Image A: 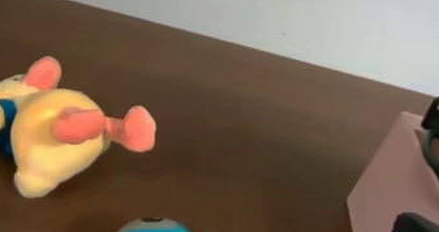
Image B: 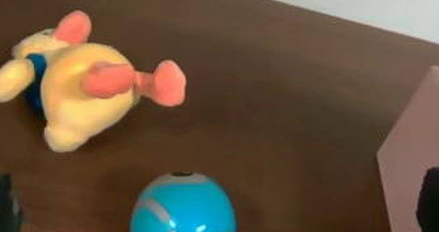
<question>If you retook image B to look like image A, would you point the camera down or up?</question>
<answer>Up.</answer>
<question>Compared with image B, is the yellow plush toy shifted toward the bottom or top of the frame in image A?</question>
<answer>Bottom.</answer>
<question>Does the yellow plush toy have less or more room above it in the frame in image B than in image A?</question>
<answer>Less.</answer>
